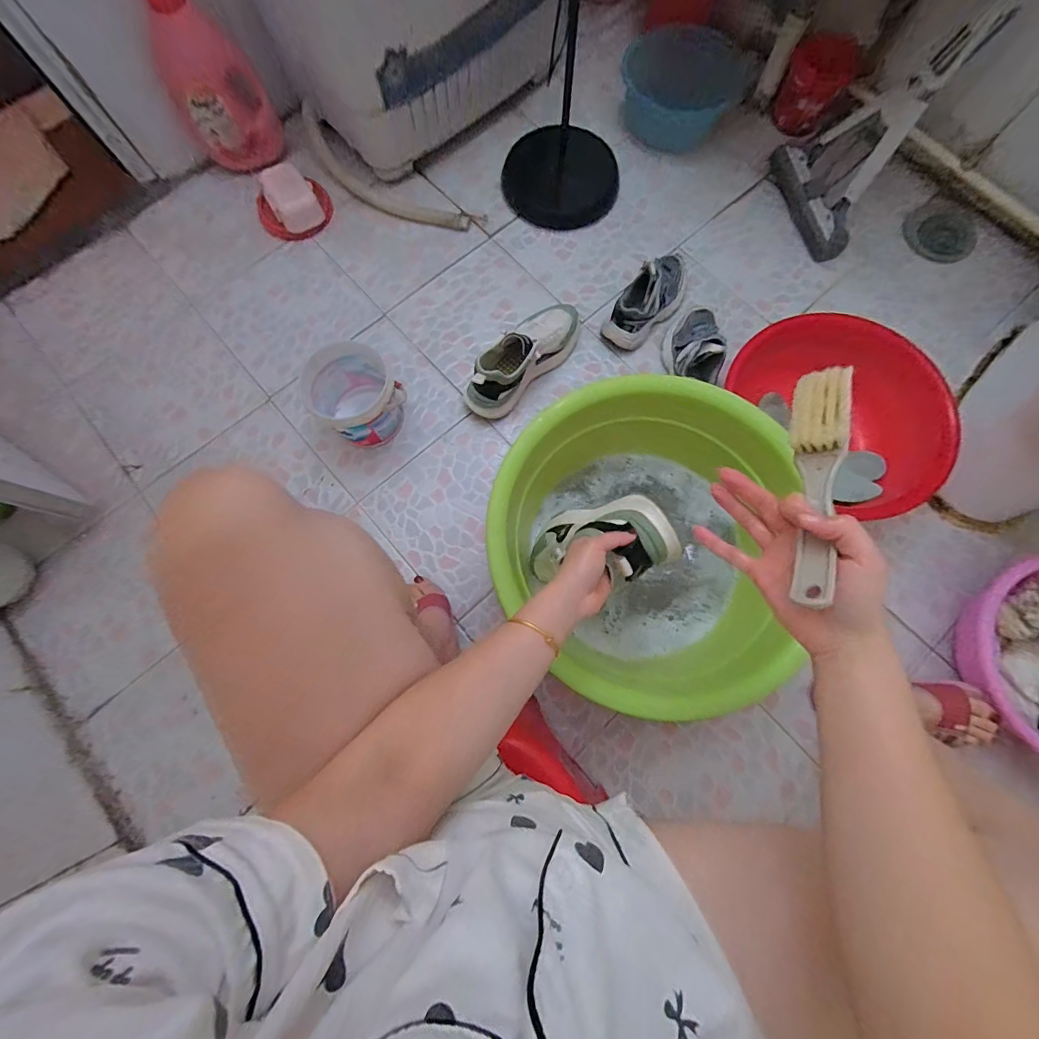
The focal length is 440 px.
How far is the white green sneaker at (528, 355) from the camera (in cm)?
83.4
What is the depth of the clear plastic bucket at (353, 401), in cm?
79.1
